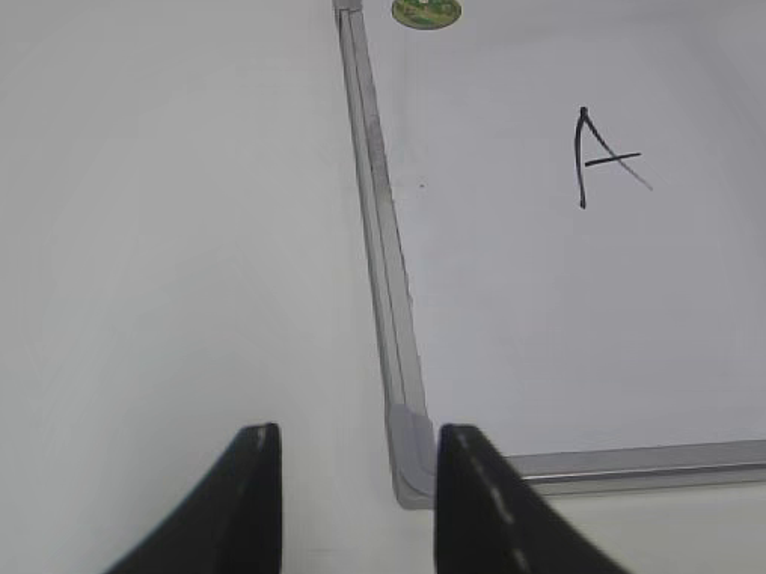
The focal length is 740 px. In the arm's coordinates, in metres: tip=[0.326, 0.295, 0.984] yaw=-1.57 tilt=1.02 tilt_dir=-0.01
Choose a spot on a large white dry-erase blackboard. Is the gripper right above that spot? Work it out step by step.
Large white dry-erase blackboard: at (528, 338)
Spot straight below the gripper: below the image
Offset right in the image ≈ 0.107 m
Offset up in the image ≈ 0.175 m
Image right, in the arm's axes = (cos(yaw), sin(yaw)) = (cos(-1.57), sin(-1.57)) = (0.001, -1.000)
Image up, in the arm's axes = (-sin(yaw), cos(yaw)) = (1.000, 0.001)
Move = offset right * image right + offset up * image up = 0.107 * (0.001, -1.000) + 0.175 * (1.000, 0.001) = (0.175, -0.107) m
New position = tip + move = (0.326, 0.295) + (0.175, -0.107) = (0.501, 0.188) m
Distance to move = sqrt(0.175^2 + (-0.107)^2) = 0.205 m
Lined up (within 0.02 m)? 0.205 >= 0.02, so no
